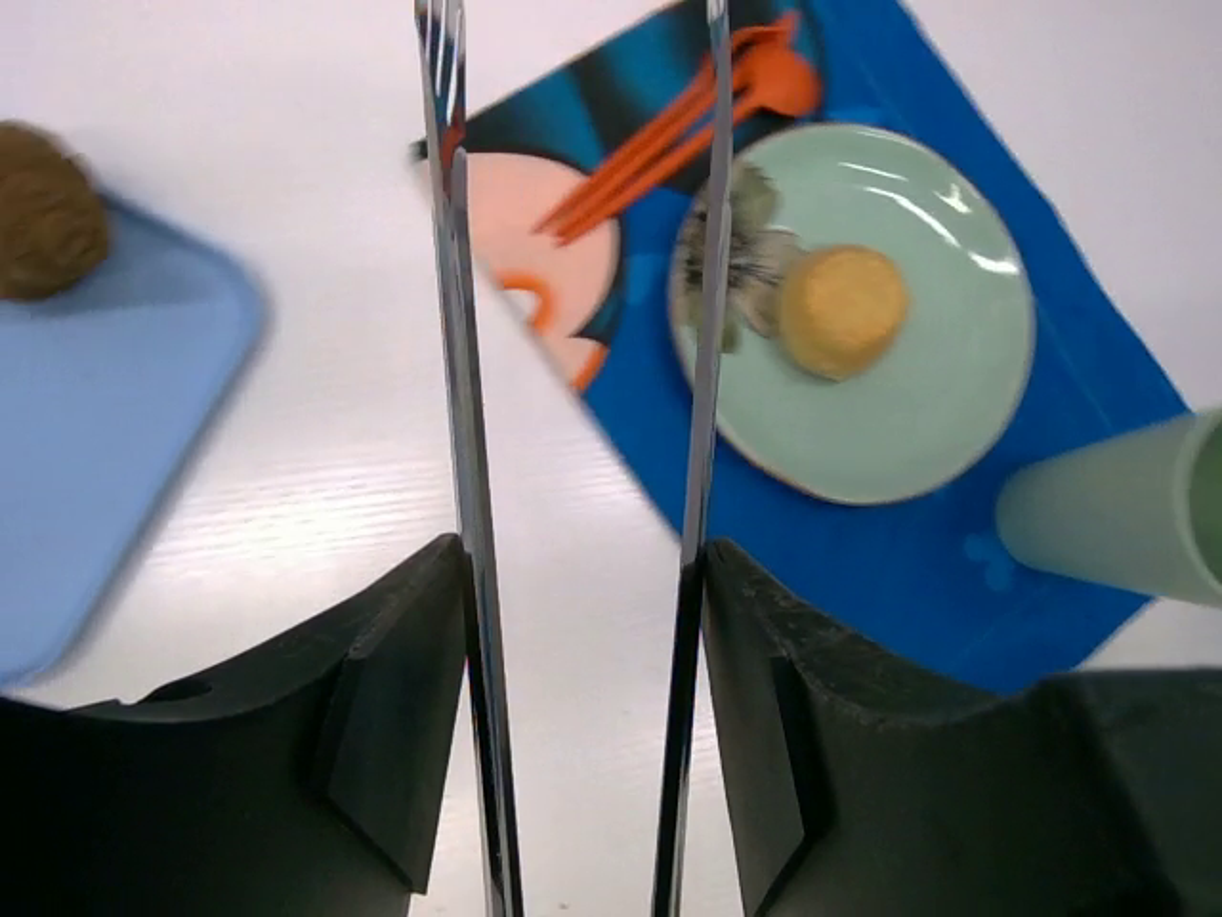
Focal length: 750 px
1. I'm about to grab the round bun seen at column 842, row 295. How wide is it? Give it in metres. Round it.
I'd estimate 0.06 metres.
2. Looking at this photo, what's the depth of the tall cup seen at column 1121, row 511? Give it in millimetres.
Roughly 310 millimetres.
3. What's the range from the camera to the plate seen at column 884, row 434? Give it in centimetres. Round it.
It's about 39 centimetres away.
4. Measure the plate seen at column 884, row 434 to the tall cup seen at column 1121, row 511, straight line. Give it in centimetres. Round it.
11 centimetres
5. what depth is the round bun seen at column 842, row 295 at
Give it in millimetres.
Maybe 356 millimetres.
